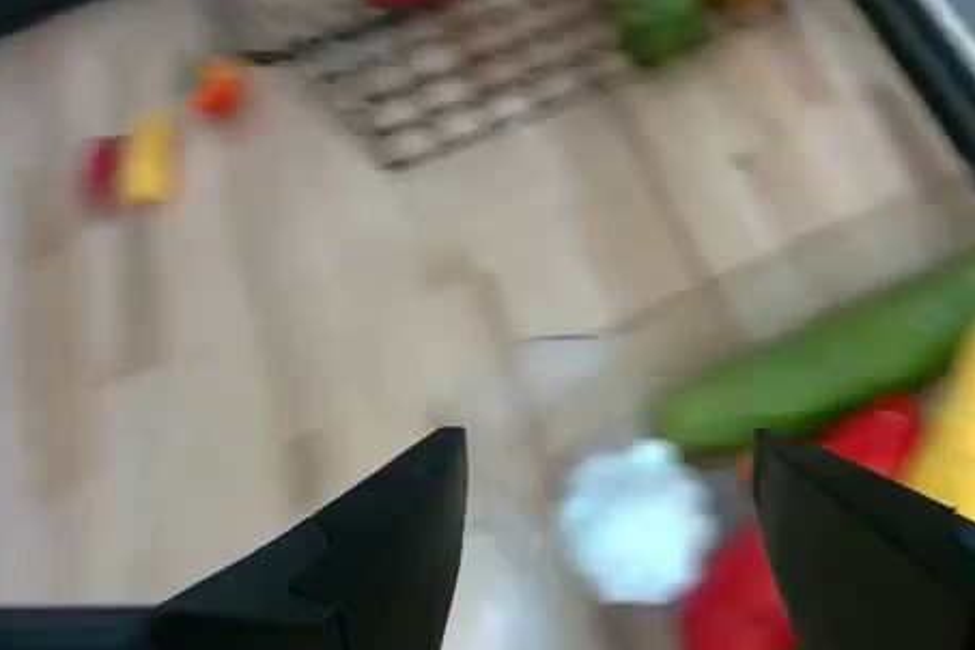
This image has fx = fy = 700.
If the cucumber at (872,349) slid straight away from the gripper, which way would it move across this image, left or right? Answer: Right.
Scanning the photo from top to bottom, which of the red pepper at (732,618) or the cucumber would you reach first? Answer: The cucumber.
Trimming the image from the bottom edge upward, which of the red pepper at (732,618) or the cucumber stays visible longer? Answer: The cucumber.
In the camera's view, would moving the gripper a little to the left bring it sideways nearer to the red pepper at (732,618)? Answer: No.
